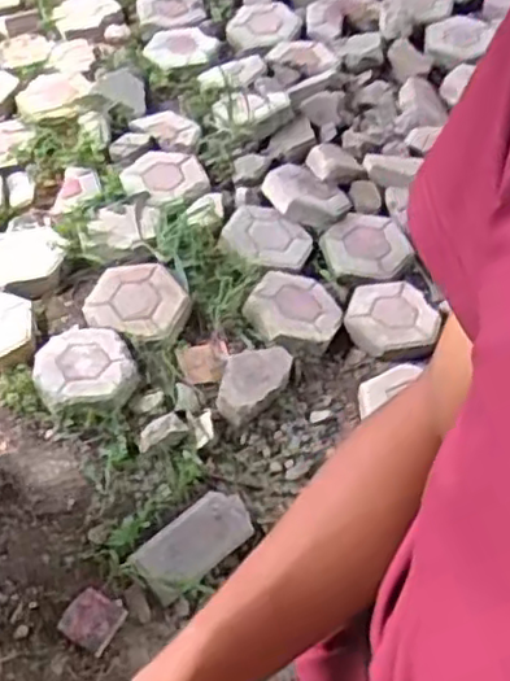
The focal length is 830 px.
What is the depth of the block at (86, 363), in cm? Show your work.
Edges: (32, 376), (140, 376)
Real span ≈ 21.7 cm
Span in pixels = 140 - 32 = 108 px
Depth = focal length × real span / span in pixels = 830 × 21.7 / 108 = 166.8 cm
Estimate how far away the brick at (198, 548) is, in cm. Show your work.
Edges: (146, 583), (245, 504)
Real span ≈ 21.8 cm
Span in pixels = √((245 - 146)² + (583 - 504)²) = 127 px
Depth = focal length × real span / span in pixels = 830 × 21.8 / 127 = 142.5 cm
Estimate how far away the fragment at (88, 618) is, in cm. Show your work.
Edges: (107, 595), (73, 644)
Real span ≈ 9.8 cm
Span in pixels = √((107 - 73)² + (644 - 595)²) = 60 px
Depth = focal length × real span / span in pixels = 830 × 9.8 / 60 = 135.6 cm
